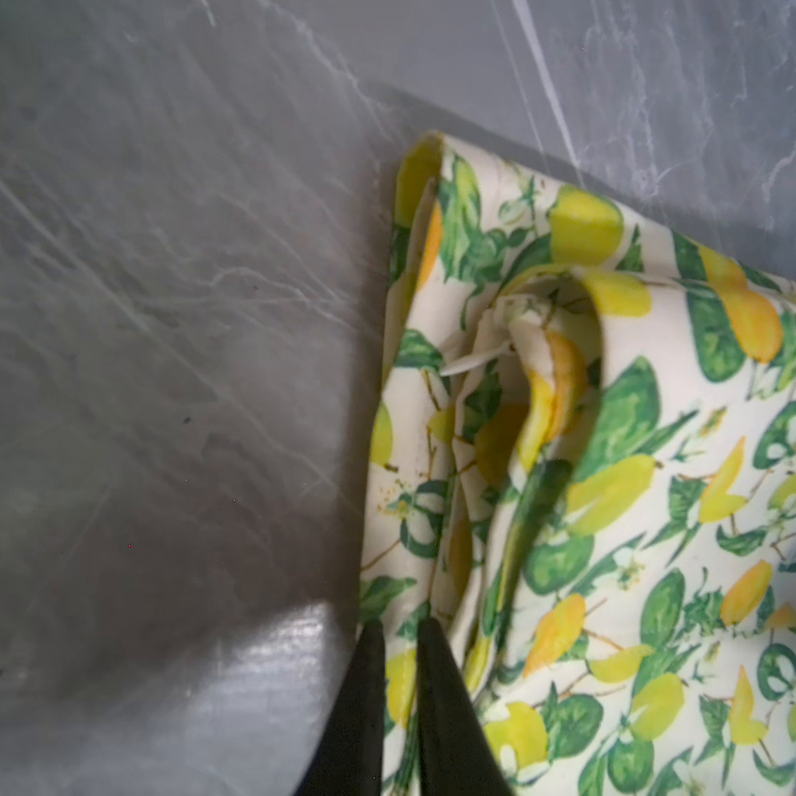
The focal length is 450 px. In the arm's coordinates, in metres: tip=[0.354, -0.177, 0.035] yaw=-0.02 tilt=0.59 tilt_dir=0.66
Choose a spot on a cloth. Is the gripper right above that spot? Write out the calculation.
Cloth: pixel (638, 407)
Going straight down, the gripper lands at: (395, 629)
Offset right in the image ≈ 0.035 m
Offset up in the image ≈ 0.049 m
Image right, in the arm's axes = (cos(yaw), sin(yaw)) = (cos(-0.02), sin(-0.02)) = (1.000, -0.020)
Image up, in the arm's axes = (-sin(yaw), cos(yaw)) = (0.020, 1.000)
Move = offset right × image right + offset up × image up = 0.035 × (1.000, -0.020) + 0.049 × (0.020, 1.000) = (0.036, 0.048) m
New position = tip + move = (0.354, -0.177) + (0.036, 0.048) = (0.390, -0.129) m
Length of the move = √(0.036² + 0.048²) = 0.060 m
Lined up (within 0.02 m)? 0.060 ≥ 0.02, so no
